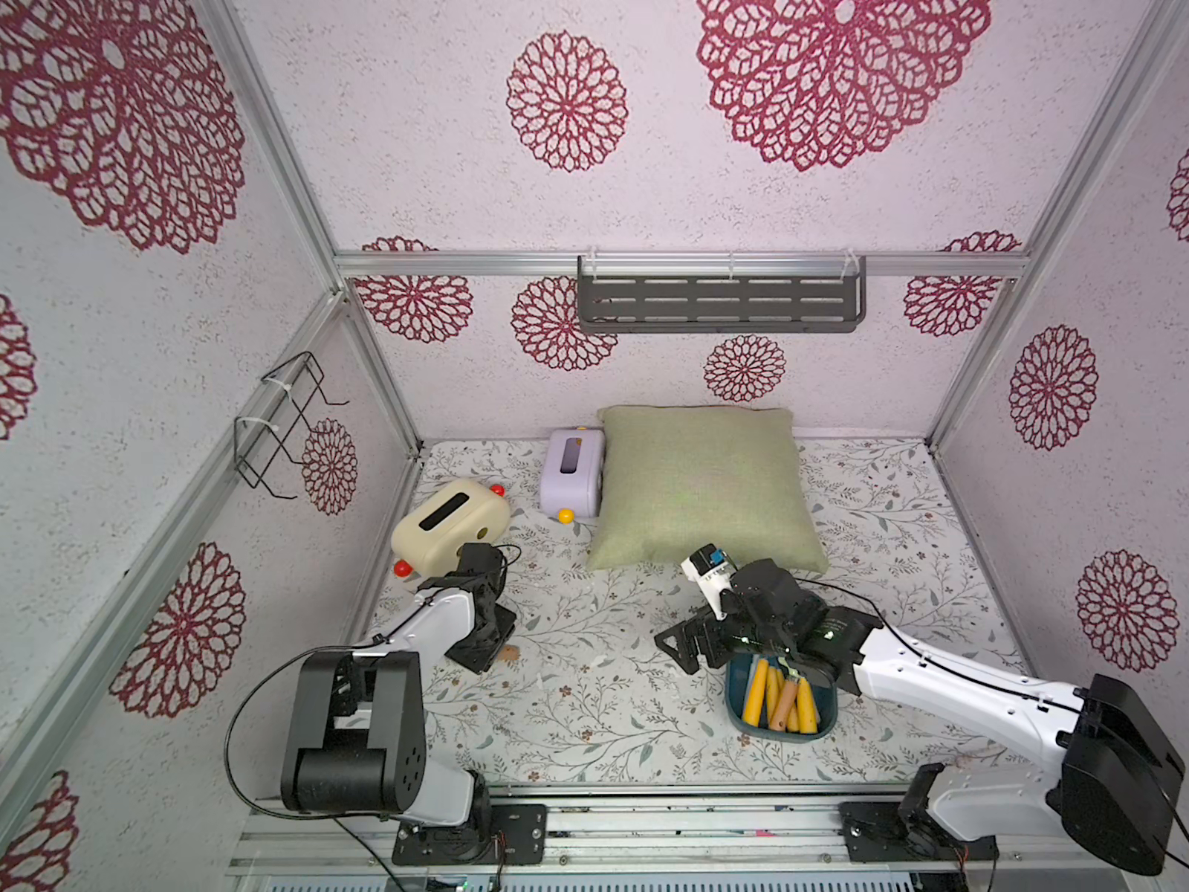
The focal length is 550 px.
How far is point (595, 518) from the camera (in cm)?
104.1
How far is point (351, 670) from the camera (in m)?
0.484
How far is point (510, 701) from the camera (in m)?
0.874
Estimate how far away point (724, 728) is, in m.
0.850
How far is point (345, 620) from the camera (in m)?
1.021
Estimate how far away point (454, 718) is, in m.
0.860
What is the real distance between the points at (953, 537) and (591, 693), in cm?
75.3
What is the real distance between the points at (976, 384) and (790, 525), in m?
0.532
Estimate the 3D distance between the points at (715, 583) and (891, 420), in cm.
76.3
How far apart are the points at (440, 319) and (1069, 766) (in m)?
1.094
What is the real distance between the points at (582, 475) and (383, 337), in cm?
47.4
